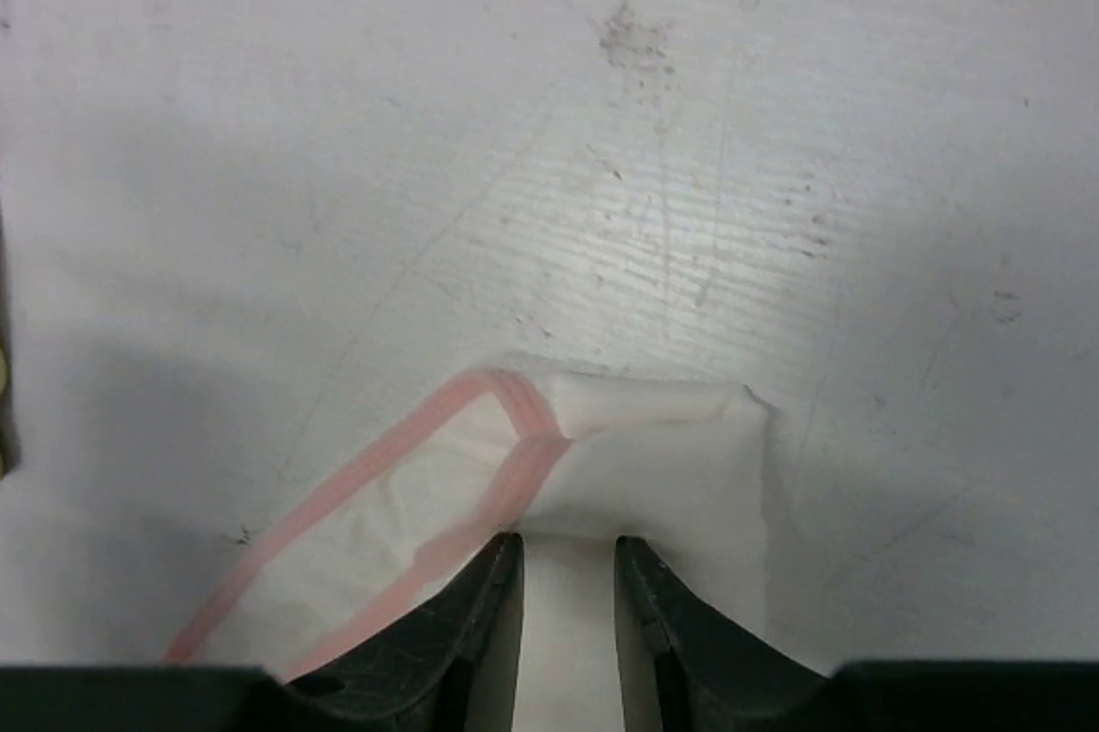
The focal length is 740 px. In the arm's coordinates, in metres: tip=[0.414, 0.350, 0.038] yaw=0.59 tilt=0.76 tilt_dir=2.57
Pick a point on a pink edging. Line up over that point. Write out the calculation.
Pink edging: pixel (517, 485)
Spot straight below the gripper: (590, 511)
Offset right in the picture ≈ -0.019 m
Offset up in the picture ≈ 0.003 m
Picture right, in the arm's axes = (cos(yaw), sin(yaw)) = (cos(0.59), sin(0.59)) = (0.831, 0.556)
Picture up, in the arm's axes = (-sin(yaw), cos(yaw)) = (-0.556, 0.831)
Move = offset right * picture right + offset up * picture up = -0.019 * (0.831, 0.556) + 0.003 * (-0.556, 0.831) = (-0.017, -0.008) m
Goal = tip + move = (0.414, 0.350) + (-0.017, -0.008) = (0.397, 0.342) m
Length of the move = sqrt((-0.017)^2 + (-0.008)^2) = 0.019 m
Lined up before moving (within 0.02 m)? 0.019 < 0.02, so yes
